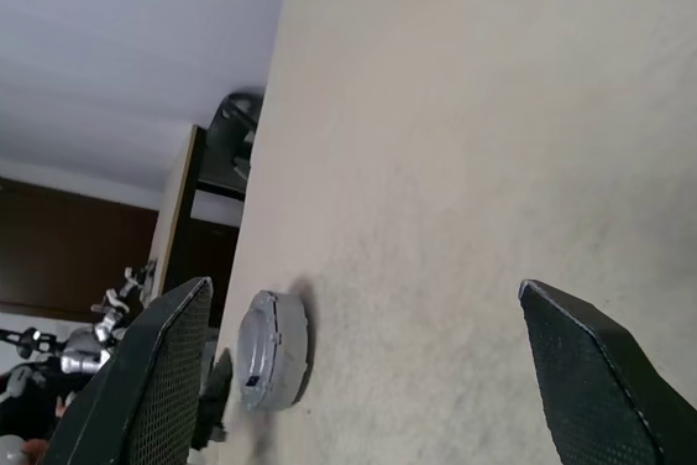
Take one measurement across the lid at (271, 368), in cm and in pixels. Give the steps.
Real span: about 8.6 cm
Endpoints: (268, 411), (277, 292)
Apparent span = sqrt((277 - 268)^2 + (411 - 292)^2) = 119 px
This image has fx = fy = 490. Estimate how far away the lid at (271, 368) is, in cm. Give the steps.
Depth = focal length * real span / apparent span = 490 * 8.6 / 119 = 35.4 cm
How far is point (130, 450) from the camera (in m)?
0.062
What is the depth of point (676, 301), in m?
0.127
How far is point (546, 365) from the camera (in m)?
0.093
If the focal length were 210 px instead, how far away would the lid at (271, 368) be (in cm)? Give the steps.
Depth = focal length * real span / apparent span = 210 * 8.6 / 119 = 15.2 cm
